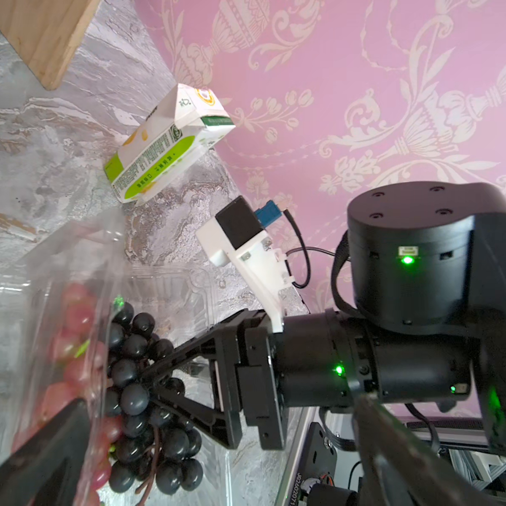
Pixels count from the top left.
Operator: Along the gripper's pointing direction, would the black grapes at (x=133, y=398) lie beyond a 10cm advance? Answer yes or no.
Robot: no
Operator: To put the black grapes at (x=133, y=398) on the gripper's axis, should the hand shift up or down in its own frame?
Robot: down
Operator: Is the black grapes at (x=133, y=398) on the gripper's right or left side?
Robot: left
